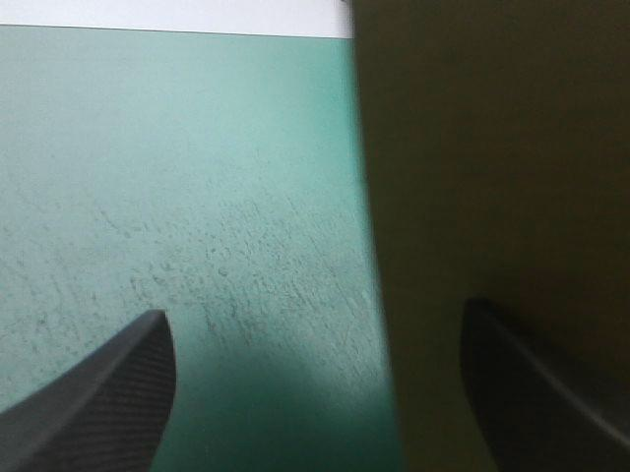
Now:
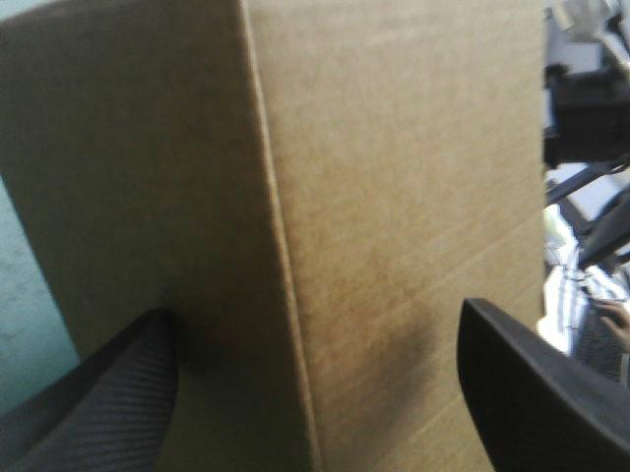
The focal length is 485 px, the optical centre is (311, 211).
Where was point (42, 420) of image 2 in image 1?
on the gripper
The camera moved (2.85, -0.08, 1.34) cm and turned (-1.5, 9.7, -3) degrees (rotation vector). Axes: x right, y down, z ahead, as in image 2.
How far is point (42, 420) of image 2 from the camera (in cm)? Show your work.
Match in image 1: it moves with the camera, so can't triangulate
Depth by eye ≈ 7.2 cm
